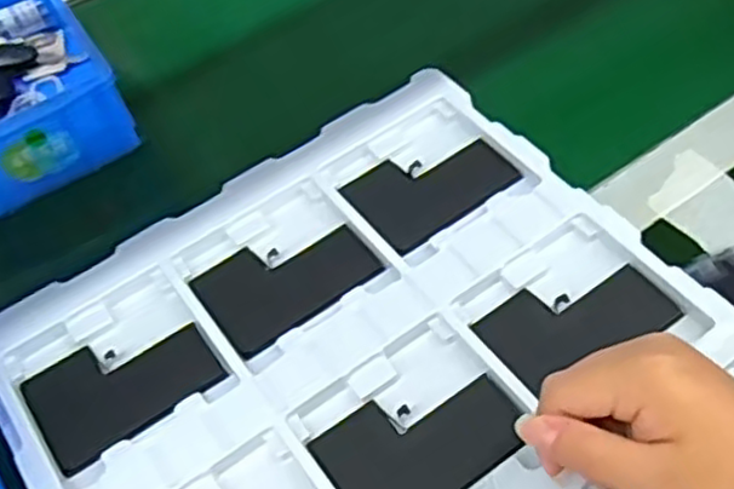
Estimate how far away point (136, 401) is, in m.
0.417
